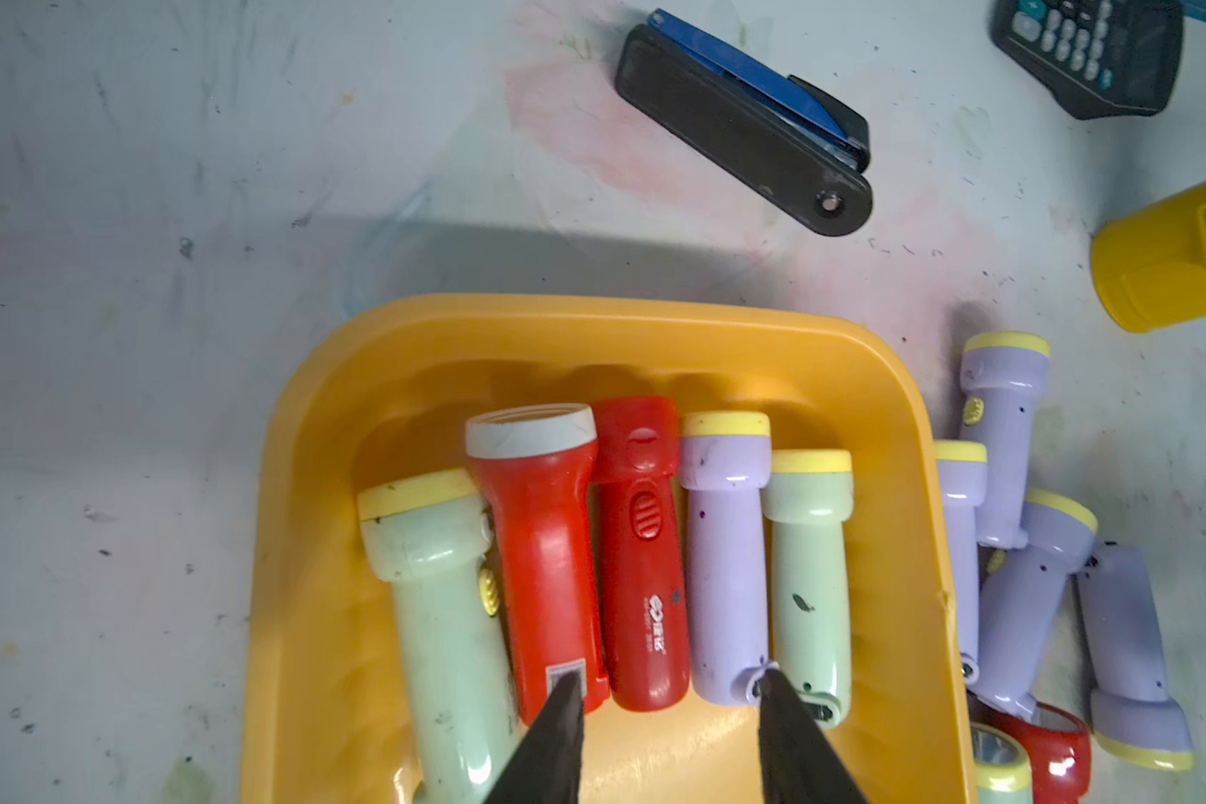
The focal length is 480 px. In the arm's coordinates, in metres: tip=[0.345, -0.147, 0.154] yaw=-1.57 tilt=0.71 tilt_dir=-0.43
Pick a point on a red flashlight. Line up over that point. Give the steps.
Red flashlight: pixel (636, 423)
Where the gripper would land: (584, 586)
Offset right in the image ≈ 0.020 m
Offset up in the image ≈ 0.060 m
Image right, in the arm's axes = (cos(yaw), sin(yaw)) = (cos(-1.57), sin(-1.57)) = (0.001, -1.000)
Image up, in the arm's axes = (-sin(yaw), cos(yaw)) = (1.000, 0.001)
Move = offset right × image right + offset up × image up = 0.020 × (0.001, -1.000) + 0.060 × (1.000, 0.001) = (0.060, -0.020) m
Goal = tip + move = (0.345, -0.147) + (0.060, -0.020) = (0.405, -0.167) m
Length of the move = √(0.060² + (-0.020)²) = 0.063 m
Lined up before the move (within 0.02 m)? 0.063 ≥ 0.02, so no
